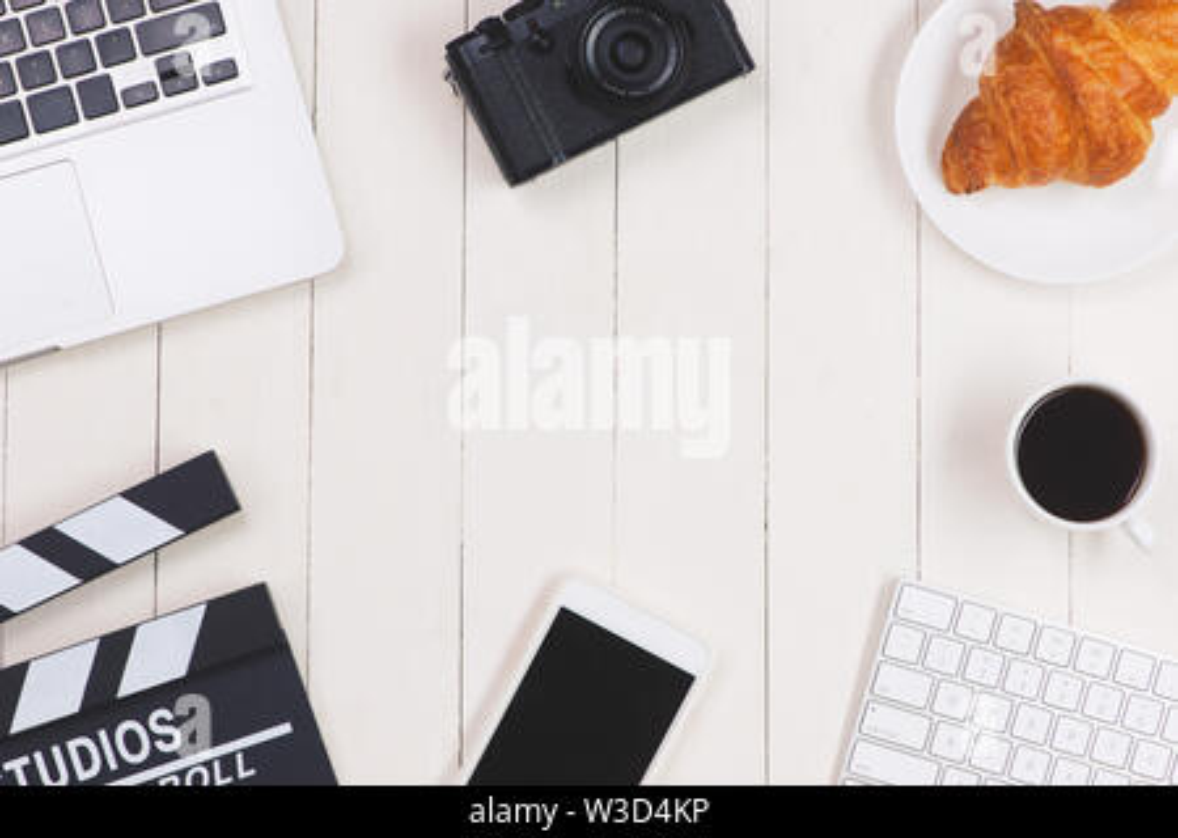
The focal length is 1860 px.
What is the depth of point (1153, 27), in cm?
76.6
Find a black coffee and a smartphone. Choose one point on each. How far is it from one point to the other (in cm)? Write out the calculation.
Black coffee: pixel (1082, 454), depth ≈ 79.1 cm
Smartphone: pixel (592, 697), depth ≈ 82.3 cm
Gap across the image ≈ 23.5 cm
Depth gap = 82.3 - 79.1 = 3.2 cm
Total distance = √(gap across the image² + depth gap²) = √(23.5² + 3.2²) = 23.7 cm
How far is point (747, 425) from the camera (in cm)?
83.0
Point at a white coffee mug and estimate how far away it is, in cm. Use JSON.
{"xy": [1147, 475], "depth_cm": 78.2}
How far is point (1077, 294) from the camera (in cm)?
82.7
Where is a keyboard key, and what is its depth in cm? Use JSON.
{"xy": [891, 765], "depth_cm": 81.4}
